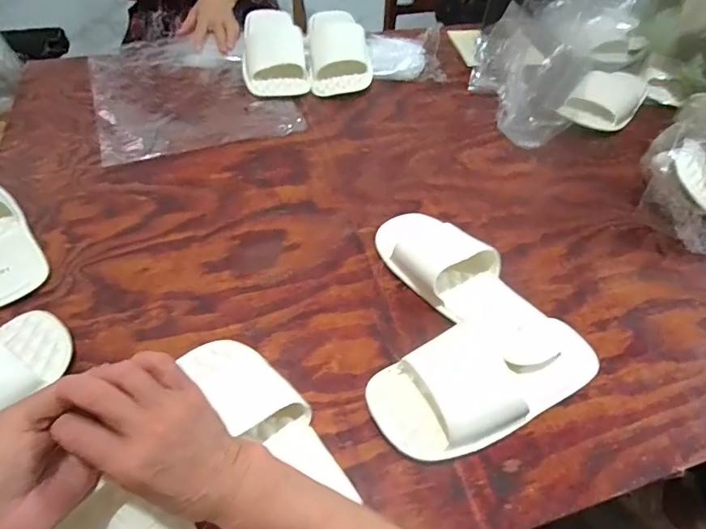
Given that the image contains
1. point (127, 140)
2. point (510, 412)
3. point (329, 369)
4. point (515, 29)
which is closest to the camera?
point (510, 412)

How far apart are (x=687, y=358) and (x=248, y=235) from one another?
1.634ft

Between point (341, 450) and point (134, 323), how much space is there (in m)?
0.248

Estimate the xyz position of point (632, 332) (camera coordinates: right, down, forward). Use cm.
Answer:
(30.2, 7.4, 49.1)

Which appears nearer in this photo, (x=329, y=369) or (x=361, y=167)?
(x=329, y=369)

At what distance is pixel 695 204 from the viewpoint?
54.2cm

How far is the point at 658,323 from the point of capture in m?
0.500

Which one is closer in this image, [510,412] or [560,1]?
[510,412]

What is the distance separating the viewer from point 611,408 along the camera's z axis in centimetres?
43.3

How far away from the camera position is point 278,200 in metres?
0.598

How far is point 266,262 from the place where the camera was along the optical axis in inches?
20.75

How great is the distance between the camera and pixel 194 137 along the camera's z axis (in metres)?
0.680

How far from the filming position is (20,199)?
0.565 metres

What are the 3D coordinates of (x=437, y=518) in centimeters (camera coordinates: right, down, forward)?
(6.9, 20.7, 37.0)

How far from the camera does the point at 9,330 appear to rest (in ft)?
1.440

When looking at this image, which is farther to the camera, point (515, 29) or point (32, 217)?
point (515, 29)

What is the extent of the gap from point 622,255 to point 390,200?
11.80 inches

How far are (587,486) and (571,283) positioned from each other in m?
0.228

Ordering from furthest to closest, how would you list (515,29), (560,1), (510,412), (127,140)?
(560,1), (515,29), (127,140), (510,412)

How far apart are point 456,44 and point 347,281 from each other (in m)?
0.670

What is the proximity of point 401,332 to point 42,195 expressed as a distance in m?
0.479

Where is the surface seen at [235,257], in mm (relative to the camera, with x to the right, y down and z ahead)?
(-137, -8, 527)

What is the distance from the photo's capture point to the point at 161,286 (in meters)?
0.496
